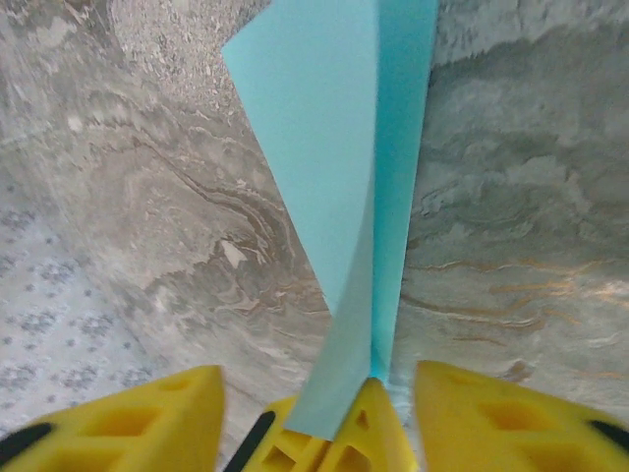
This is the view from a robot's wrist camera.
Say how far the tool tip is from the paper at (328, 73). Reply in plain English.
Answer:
The distance from the fingertips to the paper at (328, 73) is 8.5 centimeters.
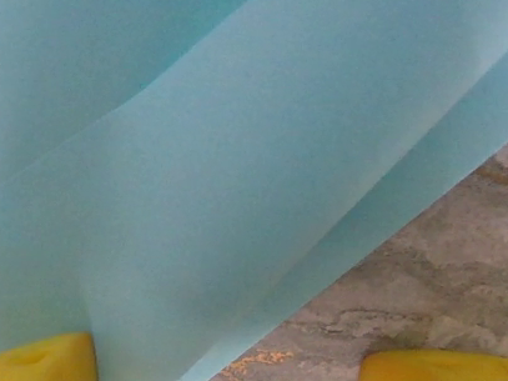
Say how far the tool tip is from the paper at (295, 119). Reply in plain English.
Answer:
The distance from the fingertips to the paper at (295, 119) is 4.9 centimeters.
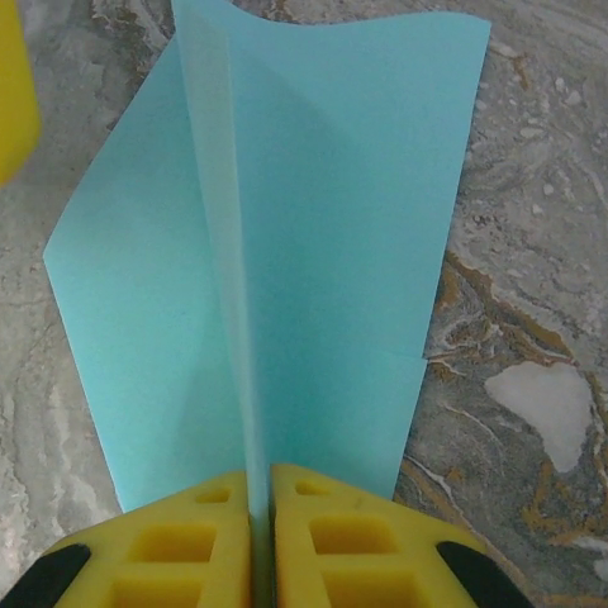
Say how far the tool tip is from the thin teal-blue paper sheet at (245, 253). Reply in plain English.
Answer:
The distance from the fingertips to the thin teal-blue paper sheet is 5.5 centimeters.
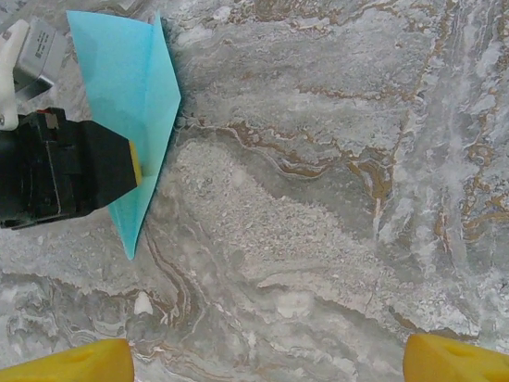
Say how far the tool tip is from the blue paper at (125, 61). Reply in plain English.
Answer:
The distance from the fingertips to the blue paper is 28.7 centimeters.
